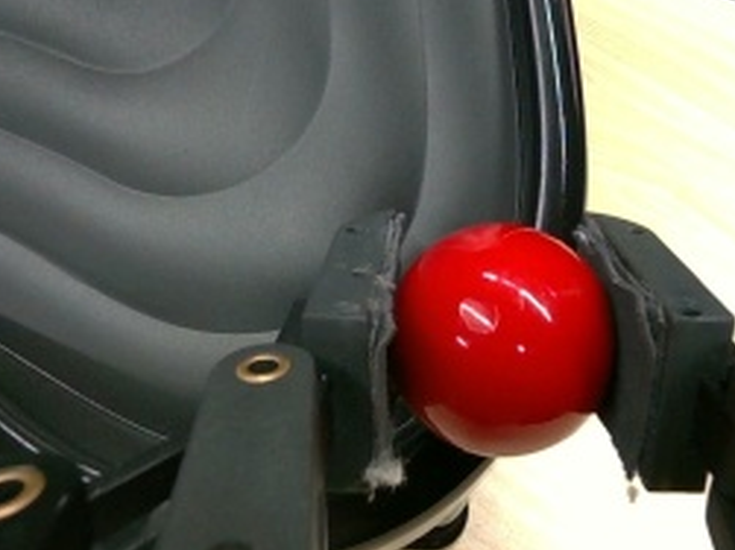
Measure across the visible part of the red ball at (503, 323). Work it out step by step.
True size ≈ 3.2 cm
Edge pixels: (503, 223), (503, 454)
Apparent size = 454 − 223 = 231 px
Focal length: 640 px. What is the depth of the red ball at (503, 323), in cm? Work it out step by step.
Depth = focal length × true size / apparent size = 640 × 3.2 / 231 = 8.9 cm
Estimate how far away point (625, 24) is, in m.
0.35
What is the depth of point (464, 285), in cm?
8.6
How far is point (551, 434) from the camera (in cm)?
8.5
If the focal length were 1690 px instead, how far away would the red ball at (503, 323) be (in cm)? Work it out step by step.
Depth = focal length × true size / apparent size = 1690 × 3.2 / 231 = 23.4 cm
